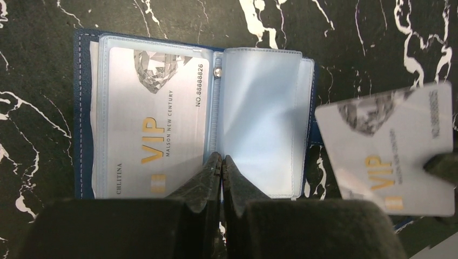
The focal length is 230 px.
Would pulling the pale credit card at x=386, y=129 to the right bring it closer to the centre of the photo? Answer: no
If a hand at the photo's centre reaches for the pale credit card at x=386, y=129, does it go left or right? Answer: right
